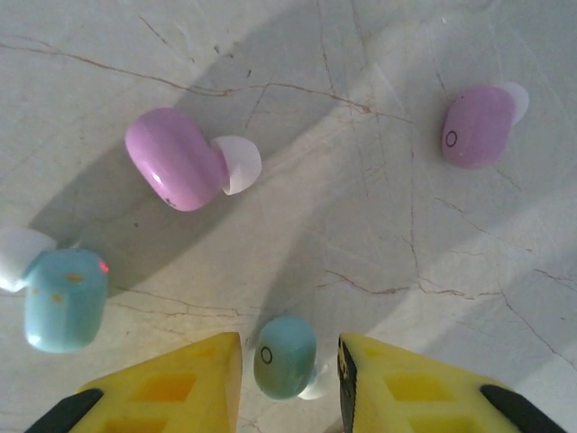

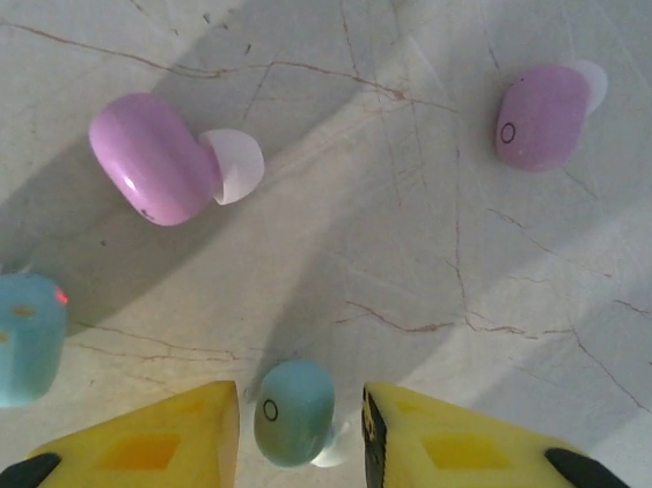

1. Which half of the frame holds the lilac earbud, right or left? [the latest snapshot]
Left.
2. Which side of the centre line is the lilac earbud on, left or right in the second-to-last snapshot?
Left.
